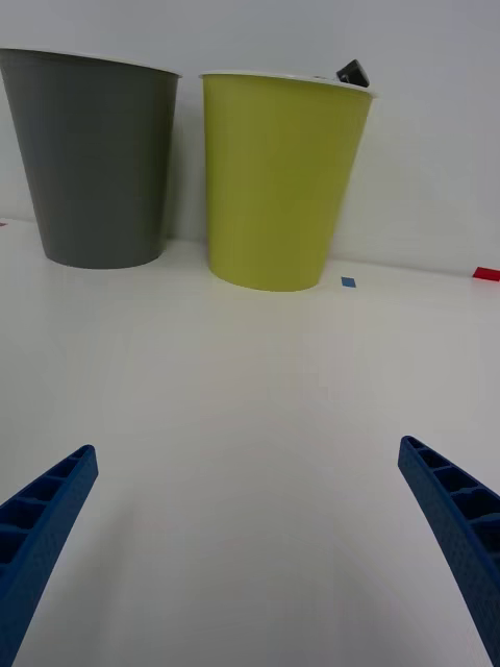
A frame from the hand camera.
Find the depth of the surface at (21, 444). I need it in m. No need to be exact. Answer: 0.25 m
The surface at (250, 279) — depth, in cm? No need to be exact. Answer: 51 cm
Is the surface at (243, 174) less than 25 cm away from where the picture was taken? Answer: no
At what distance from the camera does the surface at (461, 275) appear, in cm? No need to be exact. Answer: 67 cm
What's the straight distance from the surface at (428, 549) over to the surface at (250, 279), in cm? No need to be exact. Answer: 36 cm
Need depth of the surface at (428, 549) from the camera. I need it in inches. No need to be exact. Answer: 8 in
